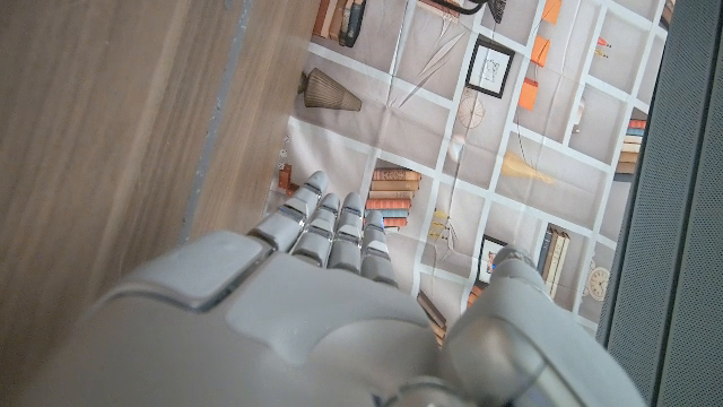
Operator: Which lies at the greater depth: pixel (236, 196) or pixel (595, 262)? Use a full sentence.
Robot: Seen from the camera, of pixel (236, 196) and pixel (595, 262) the further one is pixel (595, 262).
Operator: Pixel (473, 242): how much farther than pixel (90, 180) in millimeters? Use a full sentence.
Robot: With pixel (90, 180) set to zero depth, pixel (473, 242) sits at 460 millimetres.
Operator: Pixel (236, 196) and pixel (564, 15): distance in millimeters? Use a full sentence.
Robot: The distance separating pixel (236, 196) and pixel (564, 15) is roughly 816 millimetres.
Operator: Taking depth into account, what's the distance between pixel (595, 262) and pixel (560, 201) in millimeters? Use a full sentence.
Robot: The real-world distance between pixel (595, 262) and pixel (560, 201) is approximately 183 millimetres.
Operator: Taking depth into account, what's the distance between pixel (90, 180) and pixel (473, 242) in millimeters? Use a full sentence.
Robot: The distance of pixel (90, 180) from pixel (473, 242) is about 618 millimetres.
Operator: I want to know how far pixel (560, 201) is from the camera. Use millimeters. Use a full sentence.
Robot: The image puts pixel (560, 201) at a depth of 627 millimetres.
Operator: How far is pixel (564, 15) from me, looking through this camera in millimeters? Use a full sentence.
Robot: Judging by eye, pixel (564, 15) is 603 millimetres from the camera.
